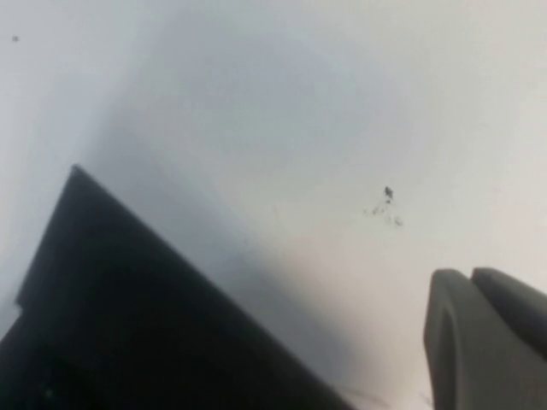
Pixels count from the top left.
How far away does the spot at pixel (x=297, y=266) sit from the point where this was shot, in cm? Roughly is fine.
22 cm
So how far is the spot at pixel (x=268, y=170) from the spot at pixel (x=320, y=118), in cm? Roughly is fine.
3 cm
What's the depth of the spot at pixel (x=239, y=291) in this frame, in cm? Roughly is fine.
22 cm
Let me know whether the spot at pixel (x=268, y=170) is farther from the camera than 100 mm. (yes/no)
Yes
